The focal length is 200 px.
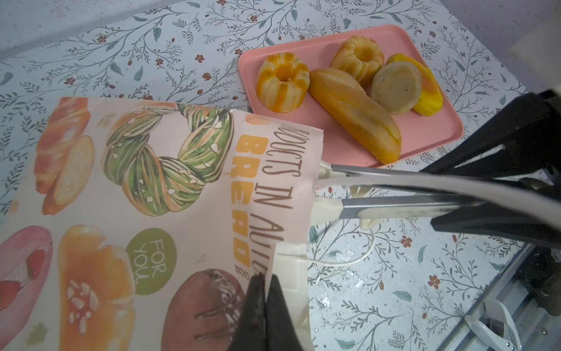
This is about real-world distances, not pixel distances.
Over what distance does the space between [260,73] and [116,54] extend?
0.854 ft

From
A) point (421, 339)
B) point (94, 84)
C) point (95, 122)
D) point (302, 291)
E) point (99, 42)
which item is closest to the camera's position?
point (302, 291)

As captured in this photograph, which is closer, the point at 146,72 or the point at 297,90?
the point at 297,90

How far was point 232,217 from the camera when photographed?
127 millimetres

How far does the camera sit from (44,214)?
0.493ft

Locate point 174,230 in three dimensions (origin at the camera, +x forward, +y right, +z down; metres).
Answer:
(0.139, -0.063, 0.037)

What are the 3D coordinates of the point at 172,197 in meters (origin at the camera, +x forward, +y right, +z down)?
(0.145, -0.067, 0.016)

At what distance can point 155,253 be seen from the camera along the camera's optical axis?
13.5 cm

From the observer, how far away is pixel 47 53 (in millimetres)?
336

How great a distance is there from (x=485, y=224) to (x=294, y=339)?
168 mm

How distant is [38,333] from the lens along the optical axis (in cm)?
12.8

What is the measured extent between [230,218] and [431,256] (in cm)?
35.5

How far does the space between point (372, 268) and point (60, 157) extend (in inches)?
15.21

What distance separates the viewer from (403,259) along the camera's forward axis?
0.999ft

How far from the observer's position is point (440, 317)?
28.8cm

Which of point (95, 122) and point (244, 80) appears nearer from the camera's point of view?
point (95, 122)

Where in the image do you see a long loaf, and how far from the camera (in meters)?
(355, 115), 0.310 meters

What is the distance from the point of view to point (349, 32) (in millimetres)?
407

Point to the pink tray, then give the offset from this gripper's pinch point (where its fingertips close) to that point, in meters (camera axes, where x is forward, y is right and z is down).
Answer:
[434,127], offset (0.283, 0.328, -0.133)
